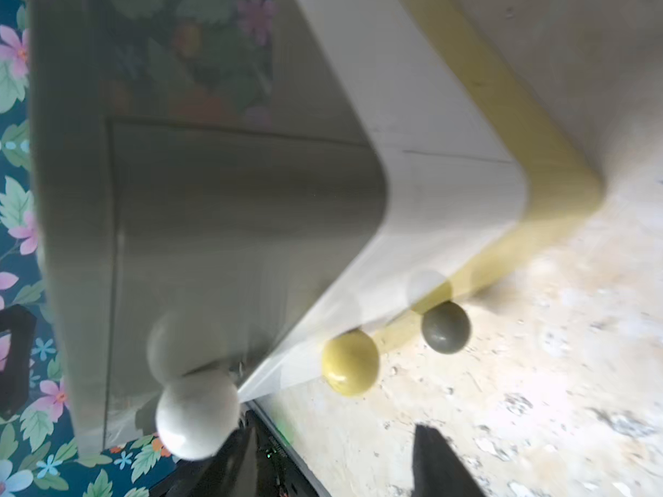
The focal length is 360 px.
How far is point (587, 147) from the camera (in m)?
0.182
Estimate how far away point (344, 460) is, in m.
0.372
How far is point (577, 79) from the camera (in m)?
0.184
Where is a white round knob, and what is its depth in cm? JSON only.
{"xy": [196, 413], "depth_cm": 12.4}
